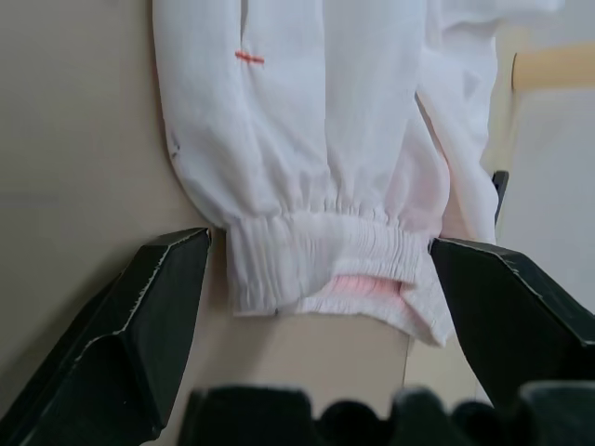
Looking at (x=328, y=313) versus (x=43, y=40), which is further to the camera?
(x=328, y=313)

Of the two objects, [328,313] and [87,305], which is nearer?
[87,305]

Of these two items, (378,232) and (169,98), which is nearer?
(169,98)

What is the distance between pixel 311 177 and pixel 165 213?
4.0cm

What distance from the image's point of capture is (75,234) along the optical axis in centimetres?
7.6

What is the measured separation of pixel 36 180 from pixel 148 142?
0.024 meters

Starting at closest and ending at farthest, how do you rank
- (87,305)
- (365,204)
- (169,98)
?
(87,305)
(169,98)
(365,204)

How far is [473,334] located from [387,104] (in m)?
0.076

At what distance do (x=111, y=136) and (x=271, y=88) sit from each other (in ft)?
0.133

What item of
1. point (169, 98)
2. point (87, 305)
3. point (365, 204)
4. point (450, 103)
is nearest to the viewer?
point (87, 305)

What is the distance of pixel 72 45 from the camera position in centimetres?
7.0

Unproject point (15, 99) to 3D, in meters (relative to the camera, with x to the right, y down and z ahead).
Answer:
(-0.049, -0.022, 0.064)

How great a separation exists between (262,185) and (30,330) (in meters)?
0.060

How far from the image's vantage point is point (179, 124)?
0.279ft

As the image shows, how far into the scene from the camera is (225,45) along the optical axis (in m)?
0.081

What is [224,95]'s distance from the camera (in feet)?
0.273

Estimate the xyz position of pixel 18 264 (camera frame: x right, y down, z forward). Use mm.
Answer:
(-52, 8, 69)

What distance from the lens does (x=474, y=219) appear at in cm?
20.0

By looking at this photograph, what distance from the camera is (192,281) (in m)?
0.083

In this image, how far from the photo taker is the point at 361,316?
192 mm

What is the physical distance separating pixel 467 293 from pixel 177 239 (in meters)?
0.067

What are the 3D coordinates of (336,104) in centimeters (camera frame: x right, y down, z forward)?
(1.3, -3.5, 10.8)

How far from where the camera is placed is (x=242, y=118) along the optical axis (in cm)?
8.7
